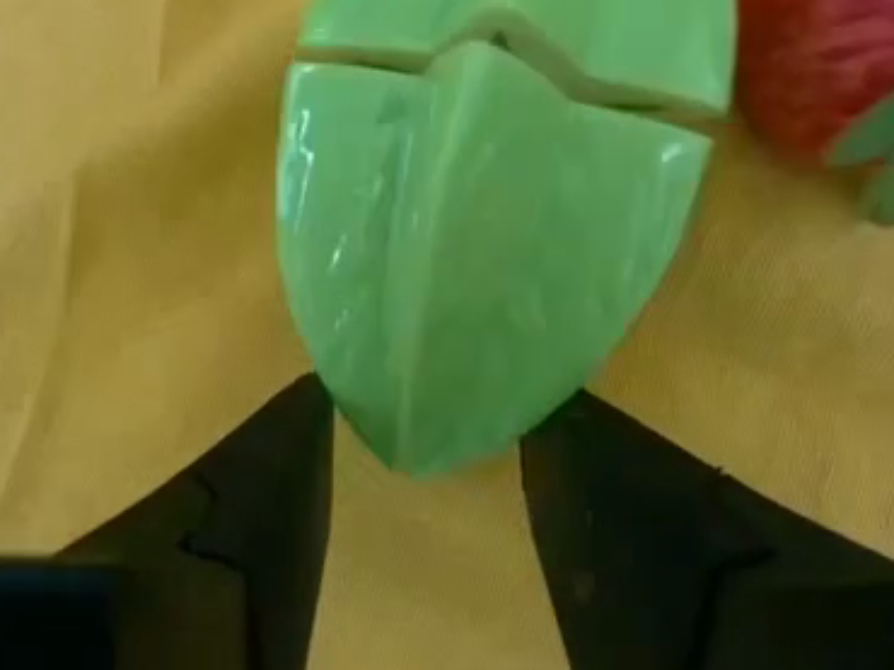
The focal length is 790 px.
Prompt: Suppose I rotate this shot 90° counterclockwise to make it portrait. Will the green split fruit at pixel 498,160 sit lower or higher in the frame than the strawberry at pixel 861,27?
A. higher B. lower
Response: B. lower

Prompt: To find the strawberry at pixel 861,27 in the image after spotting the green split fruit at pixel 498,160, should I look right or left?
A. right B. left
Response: A. right

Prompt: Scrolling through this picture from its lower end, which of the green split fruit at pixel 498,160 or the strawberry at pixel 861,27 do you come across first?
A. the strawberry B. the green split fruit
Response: B. the green split fruit

